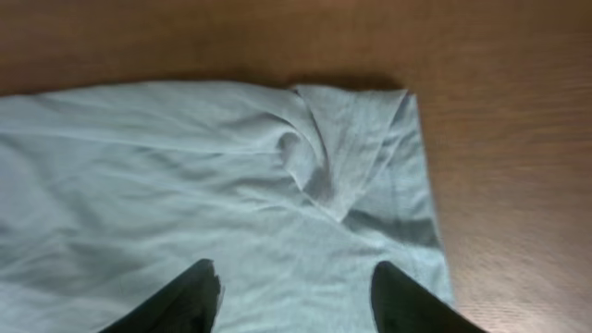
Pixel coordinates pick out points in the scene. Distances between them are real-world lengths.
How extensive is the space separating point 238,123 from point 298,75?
0.051m

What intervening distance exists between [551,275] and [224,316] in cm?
21.9

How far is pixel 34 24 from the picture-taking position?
0.741 feet

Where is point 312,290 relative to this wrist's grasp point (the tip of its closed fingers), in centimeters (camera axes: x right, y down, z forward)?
(1.3, 5.3, 11.5)

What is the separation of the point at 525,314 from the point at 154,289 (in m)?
0.260

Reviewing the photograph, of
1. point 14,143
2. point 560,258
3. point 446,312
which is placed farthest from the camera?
point 14,143

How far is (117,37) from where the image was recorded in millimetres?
214

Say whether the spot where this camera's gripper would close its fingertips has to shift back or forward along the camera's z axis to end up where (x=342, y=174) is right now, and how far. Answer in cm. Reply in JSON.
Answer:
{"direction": "forward", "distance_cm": 10.0}

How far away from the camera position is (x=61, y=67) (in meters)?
0.227

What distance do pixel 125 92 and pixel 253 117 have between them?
10.1cm

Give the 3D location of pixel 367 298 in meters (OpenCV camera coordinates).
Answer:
(0.050, 0.090, 0.203)

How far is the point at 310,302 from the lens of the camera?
21.2 cm

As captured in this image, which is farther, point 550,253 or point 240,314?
point 240,314

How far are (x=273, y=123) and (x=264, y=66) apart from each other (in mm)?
38

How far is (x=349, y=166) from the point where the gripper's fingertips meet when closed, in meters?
0.110

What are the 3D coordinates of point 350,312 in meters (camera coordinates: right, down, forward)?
(0.039, 0.101, 0.207)

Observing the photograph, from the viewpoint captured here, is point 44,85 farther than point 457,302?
Yes

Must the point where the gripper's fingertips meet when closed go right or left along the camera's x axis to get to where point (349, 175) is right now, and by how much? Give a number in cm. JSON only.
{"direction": "right", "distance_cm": 3.6}

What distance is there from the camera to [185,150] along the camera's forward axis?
0.215 meters

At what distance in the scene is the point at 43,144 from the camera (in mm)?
240

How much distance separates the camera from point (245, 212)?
0.212 metres

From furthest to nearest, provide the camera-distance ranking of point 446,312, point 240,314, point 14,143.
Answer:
point 14,143 → point 240,314 → point 446,312

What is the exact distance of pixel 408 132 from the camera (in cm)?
18.3

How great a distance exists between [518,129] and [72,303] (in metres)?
0.362

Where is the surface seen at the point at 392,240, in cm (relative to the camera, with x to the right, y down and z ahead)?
(6.4, 4.9, 19.4)

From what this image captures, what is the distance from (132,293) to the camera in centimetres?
24.2

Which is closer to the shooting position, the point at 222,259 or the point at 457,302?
the point at 457,302
